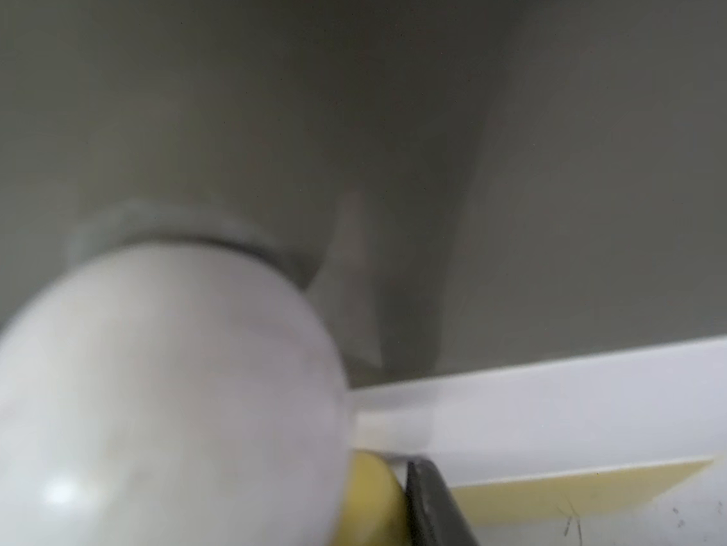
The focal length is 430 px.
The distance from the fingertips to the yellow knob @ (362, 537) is 17 mm.
